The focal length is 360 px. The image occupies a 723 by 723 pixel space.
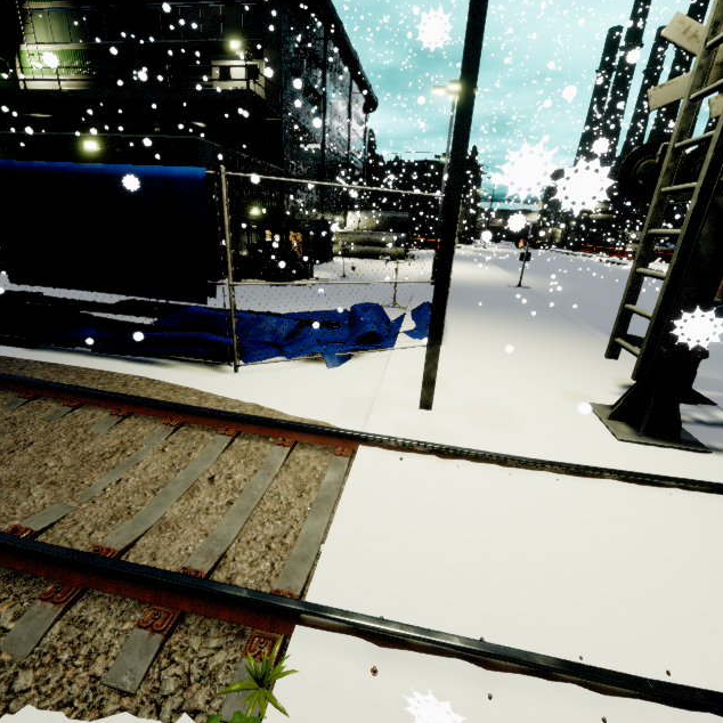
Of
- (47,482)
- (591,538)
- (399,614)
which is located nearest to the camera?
(399,614)

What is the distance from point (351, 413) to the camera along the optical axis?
17.2ft

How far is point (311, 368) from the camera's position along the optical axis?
6778 millimetres

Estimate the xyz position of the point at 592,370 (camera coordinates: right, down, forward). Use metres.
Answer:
(4.52, 0.17, 7.12)

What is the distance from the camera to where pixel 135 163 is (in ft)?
45.4

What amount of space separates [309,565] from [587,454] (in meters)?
3.46

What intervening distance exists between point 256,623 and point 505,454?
290 cm

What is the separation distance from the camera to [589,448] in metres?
4.45

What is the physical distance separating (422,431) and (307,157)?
80.9ft

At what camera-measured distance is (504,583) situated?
8.79 ft

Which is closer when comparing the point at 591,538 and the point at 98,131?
the point at 591,538

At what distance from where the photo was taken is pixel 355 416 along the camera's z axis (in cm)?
516

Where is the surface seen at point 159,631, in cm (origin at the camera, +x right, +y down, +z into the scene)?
(-125, 167, 227)

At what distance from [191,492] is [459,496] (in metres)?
2.59

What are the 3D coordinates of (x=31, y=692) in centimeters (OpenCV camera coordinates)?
(-184, 185, 205)

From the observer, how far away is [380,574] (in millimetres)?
2704

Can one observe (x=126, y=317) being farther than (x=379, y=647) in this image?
Yes

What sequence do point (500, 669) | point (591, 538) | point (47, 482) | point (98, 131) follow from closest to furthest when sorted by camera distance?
point (500, 669) < point (591, 538) < point (47, 482) < point (98, 131)

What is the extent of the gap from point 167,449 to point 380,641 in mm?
3040

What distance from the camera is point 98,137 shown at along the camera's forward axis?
1377cm

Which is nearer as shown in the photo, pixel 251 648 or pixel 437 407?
pixel 251 648

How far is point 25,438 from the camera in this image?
4.10m

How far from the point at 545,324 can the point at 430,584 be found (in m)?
9.60
